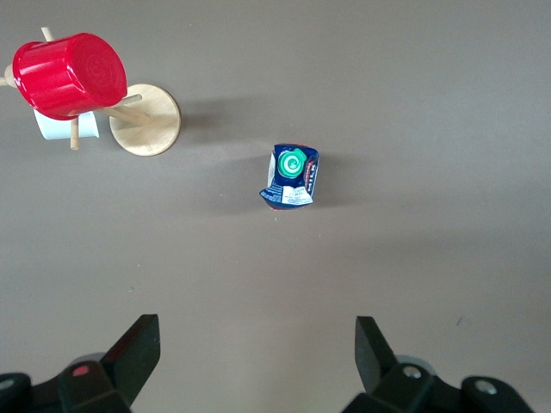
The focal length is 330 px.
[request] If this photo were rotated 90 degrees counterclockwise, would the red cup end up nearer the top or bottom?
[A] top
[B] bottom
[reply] [B]
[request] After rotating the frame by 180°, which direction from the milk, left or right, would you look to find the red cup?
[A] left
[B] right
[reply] [B]
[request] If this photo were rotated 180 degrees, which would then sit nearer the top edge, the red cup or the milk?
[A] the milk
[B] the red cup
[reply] [A]
